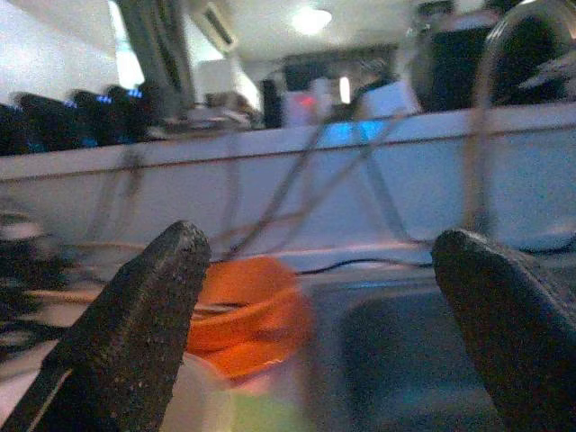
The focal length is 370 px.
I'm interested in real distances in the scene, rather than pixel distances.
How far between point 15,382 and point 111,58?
120.3 centimetres

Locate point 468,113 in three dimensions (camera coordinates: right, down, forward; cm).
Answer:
(25.4, -14.5, 50.6)

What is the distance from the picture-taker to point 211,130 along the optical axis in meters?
0.52

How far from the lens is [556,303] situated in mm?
62

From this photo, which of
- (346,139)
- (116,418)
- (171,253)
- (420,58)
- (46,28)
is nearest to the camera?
(116,418)

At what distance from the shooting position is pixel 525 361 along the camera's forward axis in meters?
0.06

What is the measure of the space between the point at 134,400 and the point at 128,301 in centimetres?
1.7

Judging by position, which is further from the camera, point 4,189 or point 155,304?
point 4,189

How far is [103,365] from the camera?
0.06 metres

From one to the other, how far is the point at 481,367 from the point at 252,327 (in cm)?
32.6

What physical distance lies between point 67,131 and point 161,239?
683 mm

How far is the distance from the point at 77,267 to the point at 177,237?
24.31 inches

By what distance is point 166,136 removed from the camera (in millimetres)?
525

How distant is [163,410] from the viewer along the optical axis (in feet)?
0.24

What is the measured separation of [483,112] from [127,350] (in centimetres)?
53.0

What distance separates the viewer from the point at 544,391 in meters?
0.06

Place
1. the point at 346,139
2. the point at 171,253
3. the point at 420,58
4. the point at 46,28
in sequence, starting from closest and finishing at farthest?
the point at 171,253, the point at 346,139, the point at 420,58, the point at 46,28

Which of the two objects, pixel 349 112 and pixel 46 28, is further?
pixel 46 28

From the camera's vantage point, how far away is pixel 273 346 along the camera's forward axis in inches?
14.58

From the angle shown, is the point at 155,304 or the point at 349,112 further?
the point at 349,112

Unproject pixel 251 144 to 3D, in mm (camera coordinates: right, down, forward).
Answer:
(-55, -108, 545)

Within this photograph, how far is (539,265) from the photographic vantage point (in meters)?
0.07

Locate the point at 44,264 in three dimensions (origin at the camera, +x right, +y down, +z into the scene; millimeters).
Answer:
(-377, 73, 559)
